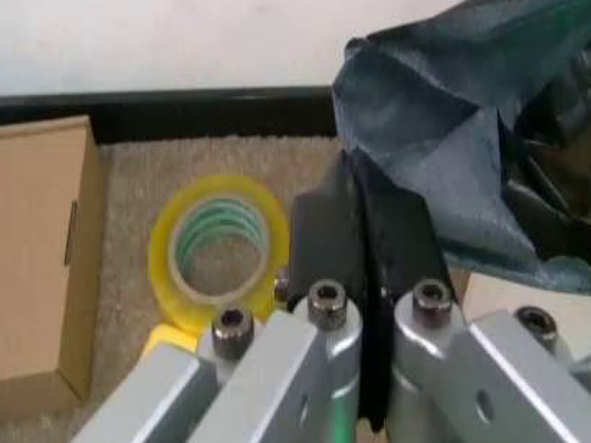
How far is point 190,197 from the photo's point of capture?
42.7 centimetres

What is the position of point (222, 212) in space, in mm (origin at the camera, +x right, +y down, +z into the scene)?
(-66, -7, 430)

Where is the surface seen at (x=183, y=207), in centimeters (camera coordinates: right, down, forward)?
(-10.0, -1.0, 42.3)

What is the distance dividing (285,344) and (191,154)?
1.430 feet

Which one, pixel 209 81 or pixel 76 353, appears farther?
pixel 209 81

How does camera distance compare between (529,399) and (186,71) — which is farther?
(186,71)

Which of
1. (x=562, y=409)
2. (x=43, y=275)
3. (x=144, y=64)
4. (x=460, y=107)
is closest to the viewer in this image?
(x=562, y=409)

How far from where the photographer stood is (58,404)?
37.3 cm

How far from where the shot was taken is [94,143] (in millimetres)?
457

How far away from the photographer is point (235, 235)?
0.441 m

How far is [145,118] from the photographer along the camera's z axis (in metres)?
0.485

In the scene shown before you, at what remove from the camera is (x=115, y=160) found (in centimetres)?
49.3

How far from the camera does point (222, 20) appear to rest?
42.7 cm

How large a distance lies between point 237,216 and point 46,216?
6.36 inches

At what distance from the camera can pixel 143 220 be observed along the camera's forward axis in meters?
0.463

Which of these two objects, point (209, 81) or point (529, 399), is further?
point (209, 81)

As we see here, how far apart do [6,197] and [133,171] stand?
0.385 feet

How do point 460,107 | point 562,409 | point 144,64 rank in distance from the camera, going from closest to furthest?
point 562,409 → point 460,107 → point 144,64

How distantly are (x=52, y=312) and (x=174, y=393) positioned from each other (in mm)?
332

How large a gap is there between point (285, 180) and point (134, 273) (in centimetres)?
16.2

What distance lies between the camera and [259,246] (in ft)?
1.395

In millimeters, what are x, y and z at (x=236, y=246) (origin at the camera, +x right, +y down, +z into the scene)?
(-53, 17, 437)

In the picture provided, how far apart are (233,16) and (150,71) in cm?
9.9
